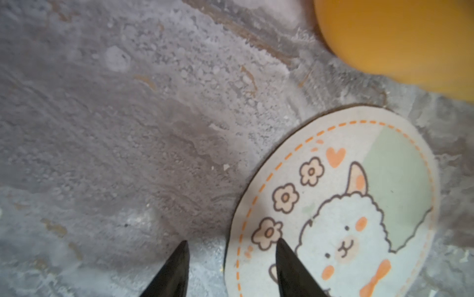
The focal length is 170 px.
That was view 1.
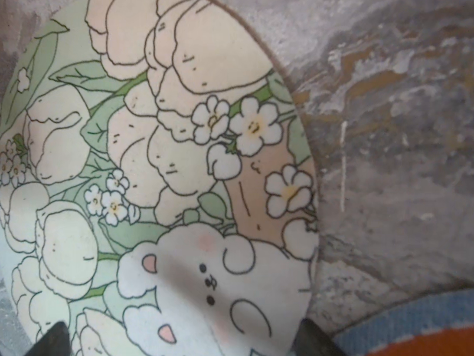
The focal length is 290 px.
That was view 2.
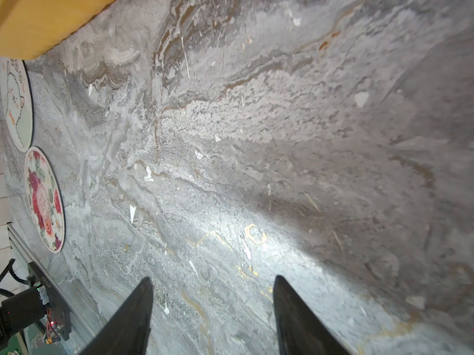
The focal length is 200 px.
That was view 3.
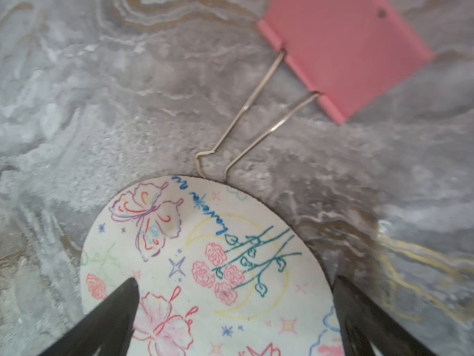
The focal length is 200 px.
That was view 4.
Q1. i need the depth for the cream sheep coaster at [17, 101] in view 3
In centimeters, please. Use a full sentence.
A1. Looking through the camera, the cream sheep coaster at [17, 101] in view 3 is about 31.9 centimeters away.

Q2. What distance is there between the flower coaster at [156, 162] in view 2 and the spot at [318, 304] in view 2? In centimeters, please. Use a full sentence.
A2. Between the flower coaster at [156, 162] in view 2 and the spot at [318, 304] in view 2, the distance is 7.6 centimeters.

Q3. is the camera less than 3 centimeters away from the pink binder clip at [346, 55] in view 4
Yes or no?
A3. No

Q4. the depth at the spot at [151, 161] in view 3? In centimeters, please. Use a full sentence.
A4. The image puts the spot at [151, 161] in view 3 at a depth of 16.7 centimeters.

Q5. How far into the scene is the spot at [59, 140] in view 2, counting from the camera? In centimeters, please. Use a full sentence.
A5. Measured from the camera, the spot at [59, 140] in view 2 is 13.7 centimeters away.

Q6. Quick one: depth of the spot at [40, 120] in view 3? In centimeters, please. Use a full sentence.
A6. The z-distance from the camera to the spot at [40, 120] in view 3 is 28.0 centimeters.

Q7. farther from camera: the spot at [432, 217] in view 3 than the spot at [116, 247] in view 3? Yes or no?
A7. No

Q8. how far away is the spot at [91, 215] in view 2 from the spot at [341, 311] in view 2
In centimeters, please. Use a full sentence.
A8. Going straight from the spot at [341, 311] in view 2 to the spot at [91, 215] in view 2 covers 11.0 centimeters.

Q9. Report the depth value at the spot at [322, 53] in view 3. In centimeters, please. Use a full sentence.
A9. The estimated depth of the spot at [322, 53] in view 3 from the camera is 9.7 centimeters.

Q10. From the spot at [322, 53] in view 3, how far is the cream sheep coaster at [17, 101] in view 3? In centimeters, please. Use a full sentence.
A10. From the spot at [322, 53] in view 3 to the cream sheep coaster at [17, 101] in view 3 it is 49.9 centimeters.

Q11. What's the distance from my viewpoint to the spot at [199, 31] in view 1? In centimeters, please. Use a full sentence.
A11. Relative to the camera, the spot at [199, 31] in view 1 sits at a depth of 7.9 centimeters.

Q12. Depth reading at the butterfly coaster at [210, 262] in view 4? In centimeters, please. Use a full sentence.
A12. From where the picture was taken, the butterfly coaster at [210, 262] in view 4 is about 11.3 centimeters away.

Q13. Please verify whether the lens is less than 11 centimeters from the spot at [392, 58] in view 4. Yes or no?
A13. Yes

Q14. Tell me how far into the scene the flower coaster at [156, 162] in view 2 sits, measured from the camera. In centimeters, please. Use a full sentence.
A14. The estimated depth of the flower coaster at [156, 162] in view 2 from the camera is 11.9 centimeters.

